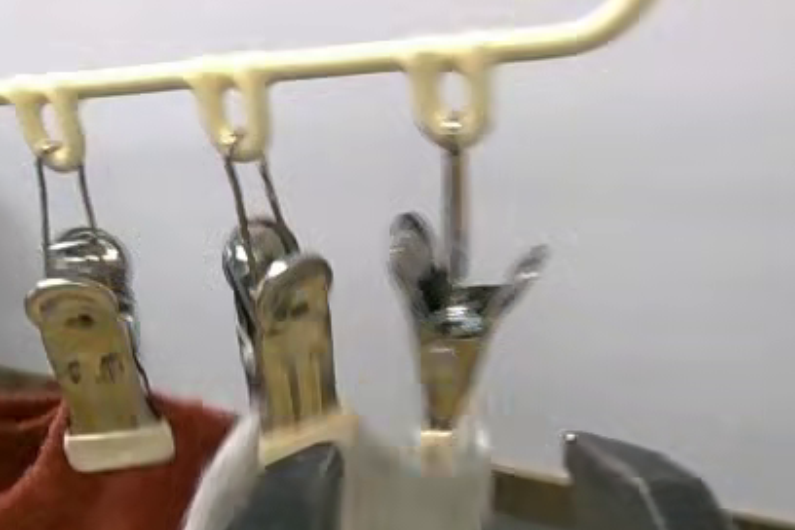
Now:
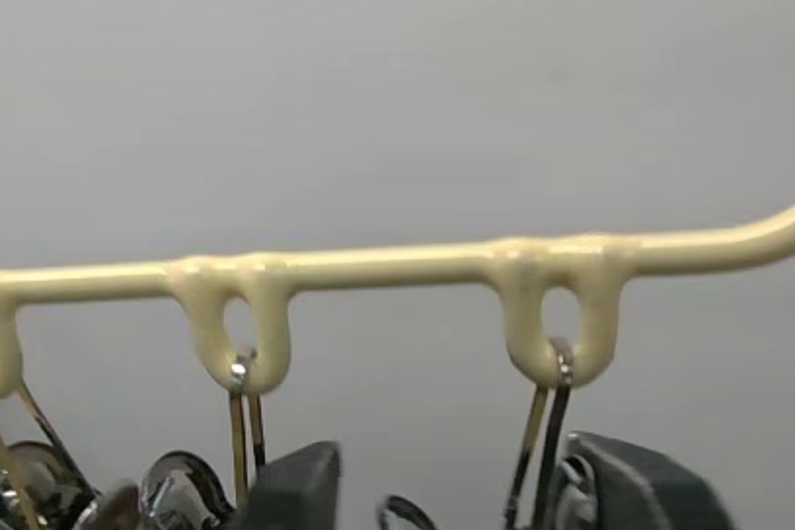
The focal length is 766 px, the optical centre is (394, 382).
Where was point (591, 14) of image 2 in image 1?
out of view
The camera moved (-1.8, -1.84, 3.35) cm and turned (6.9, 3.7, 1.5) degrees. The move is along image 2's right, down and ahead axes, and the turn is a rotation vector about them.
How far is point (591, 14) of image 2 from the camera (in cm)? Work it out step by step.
In image 1: out of view, so can't triangulate
Estimated depth ≈ 67.4 cm
